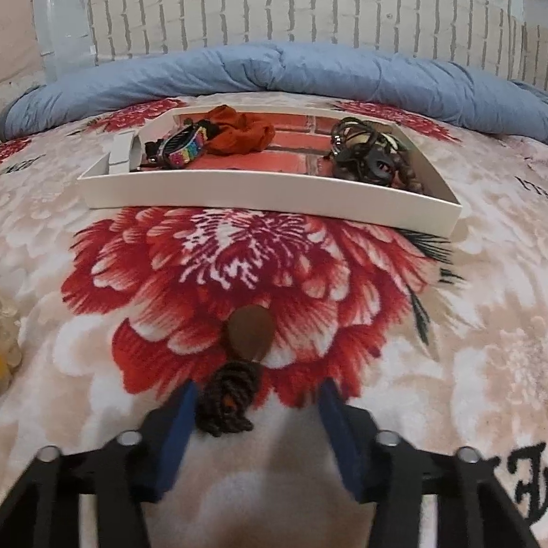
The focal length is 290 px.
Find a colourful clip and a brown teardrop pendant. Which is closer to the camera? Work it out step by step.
Colourful clip: at (183, 142), depth ~ 25.0 cm
Brown teardrop pendant: at (250, 333), depth ~ 13.9 cm
Comparison: 13.9 < 25.0
Answer: brown teardrop pendant
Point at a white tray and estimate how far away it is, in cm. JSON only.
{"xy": [256, 199], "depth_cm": 20.8}
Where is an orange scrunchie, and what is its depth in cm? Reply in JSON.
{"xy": [239, 128], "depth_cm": 27.4}
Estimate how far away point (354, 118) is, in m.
0.25
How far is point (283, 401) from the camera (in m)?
0.12
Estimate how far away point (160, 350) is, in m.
0.14
